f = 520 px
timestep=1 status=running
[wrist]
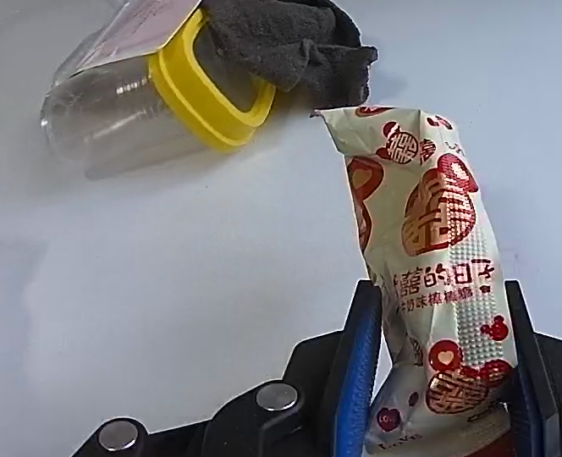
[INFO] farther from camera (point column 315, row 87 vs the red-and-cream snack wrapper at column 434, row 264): point column 315, row 87
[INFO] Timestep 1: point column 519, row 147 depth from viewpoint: 213 mm
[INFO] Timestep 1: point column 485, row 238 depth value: 99 mm
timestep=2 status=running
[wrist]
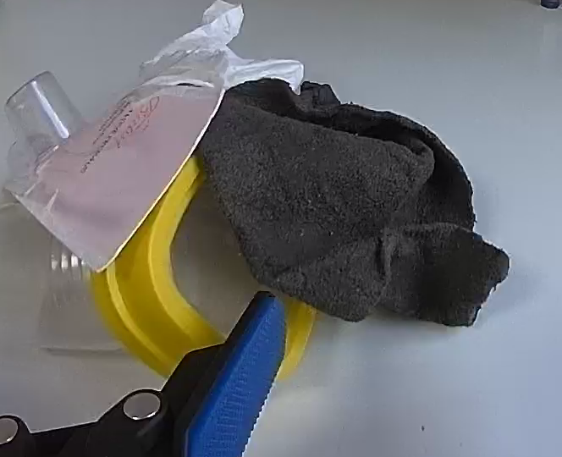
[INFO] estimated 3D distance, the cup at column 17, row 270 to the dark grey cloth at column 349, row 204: 163 mm
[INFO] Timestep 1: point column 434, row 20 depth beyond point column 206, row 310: 96 mm
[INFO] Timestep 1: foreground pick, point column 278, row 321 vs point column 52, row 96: point column 278, row 321
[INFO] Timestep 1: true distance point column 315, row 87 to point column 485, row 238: 167 mm
